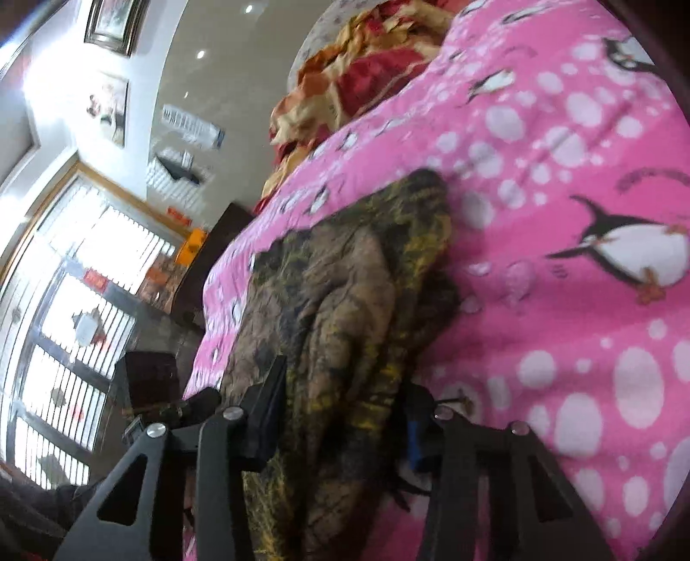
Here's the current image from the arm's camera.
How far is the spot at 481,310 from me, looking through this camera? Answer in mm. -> 85
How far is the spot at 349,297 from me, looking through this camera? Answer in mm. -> 92
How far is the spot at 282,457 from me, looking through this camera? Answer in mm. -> 82
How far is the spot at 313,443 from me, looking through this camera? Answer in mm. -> 79
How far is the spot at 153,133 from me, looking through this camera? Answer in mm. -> 1351
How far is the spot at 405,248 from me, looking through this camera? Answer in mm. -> 105
